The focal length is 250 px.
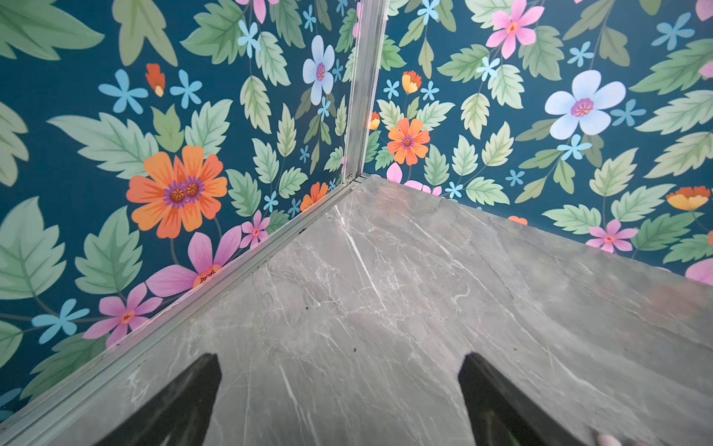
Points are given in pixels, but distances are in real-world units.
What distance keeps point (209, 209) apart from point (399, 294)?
0.244 meters

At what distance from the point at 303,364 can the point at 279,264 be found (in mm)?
117

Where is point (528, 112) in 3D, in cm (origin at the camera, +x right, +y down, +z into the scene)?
(30.8, -17.5, 40.8)

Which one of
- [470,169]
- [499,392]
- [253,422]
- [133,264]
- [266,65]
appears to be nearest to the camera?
[499,392]

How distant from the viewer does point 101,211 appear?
8.31 inches

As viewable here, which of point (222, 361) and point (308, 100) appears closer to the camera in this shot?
point (222, 361)

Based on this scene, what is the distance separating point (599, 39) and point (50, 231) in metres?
0.645

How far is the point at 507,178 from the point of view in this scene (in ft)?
1.504

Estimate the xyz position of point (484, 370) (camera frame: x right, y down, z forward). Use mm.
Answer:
(47, 45, 82)

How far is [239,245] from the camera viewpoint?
0.366 meters

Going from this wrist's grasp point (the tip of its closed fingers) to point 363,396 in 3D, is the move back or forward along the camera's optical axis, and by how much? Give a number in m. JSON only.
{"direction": "forward", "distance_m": 0.099}

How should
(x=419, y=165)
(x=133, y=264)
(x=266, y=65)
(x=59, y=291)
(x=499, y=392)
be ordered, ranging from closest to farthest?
(x=499, y=392) < (x=59, y=291) < (x=133, y=264) < (x=266, y=65) < (x=419, y=165)

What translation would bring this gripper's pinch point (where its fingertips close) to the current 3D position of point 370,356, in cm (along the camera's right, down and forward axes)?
(2.5, 5.6, 12.4)

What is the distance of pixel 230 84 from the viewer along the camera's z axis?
279mm

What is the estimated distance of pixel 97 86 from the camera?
18.7 centimetres

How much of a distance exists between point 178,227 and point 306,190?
9.40 inches

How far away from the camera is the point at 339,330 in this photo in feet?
0.771

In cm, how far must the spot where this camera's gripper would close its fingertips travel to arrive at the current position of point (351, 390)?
12.2

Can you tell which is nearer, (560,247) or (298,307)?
(298,307)

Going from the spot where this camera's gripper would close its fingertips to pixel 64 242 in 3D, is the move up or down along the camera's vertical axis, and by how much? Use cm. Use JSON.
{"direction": "up", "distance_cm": 3.9}

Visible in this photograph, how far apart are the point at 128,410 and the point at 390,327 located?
0.685 feet

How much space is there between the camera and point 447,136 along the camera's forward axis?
479 mm

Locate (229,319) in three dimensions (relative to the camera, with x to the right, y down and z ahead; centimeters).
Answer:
(-10.5, 8.1, 23.3)

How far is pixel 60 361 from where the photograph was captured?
0.216 metres

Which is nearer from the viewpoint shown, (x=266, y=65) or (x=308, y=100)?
(x=266, y=65)

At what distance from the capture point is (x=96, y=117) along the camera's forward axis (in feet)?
0.629

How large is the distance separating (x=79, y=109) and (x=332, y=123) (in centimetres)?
36.2
